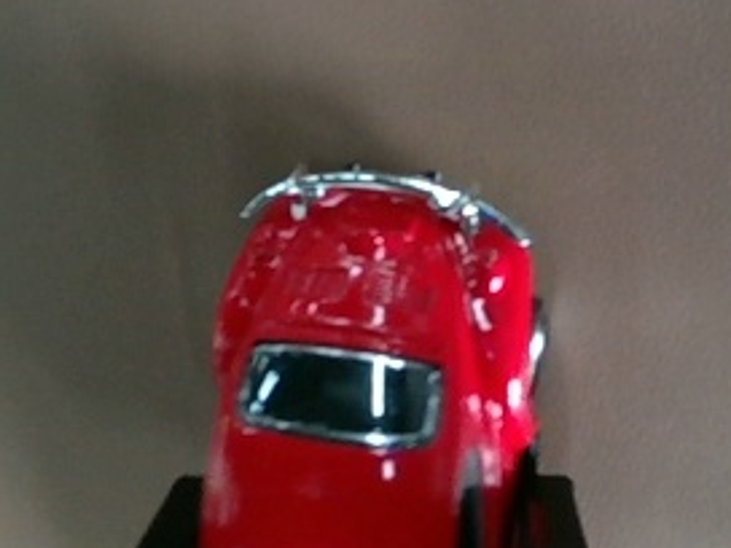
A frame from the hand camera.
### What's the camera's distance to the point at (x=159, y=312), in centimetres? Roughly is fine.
17 centimetres

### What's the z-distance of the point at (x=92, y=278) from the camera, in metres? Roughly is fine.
0.17 metres

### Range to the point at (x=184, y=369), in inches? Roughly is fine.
7 inches

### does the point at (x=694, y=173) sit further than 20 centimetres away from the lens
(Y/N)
N

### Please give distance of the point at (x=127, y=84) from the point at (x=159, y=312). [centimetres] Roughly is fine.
4 centimetres

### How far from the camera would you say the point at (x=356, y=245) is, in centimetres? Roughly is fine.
13 centimetres

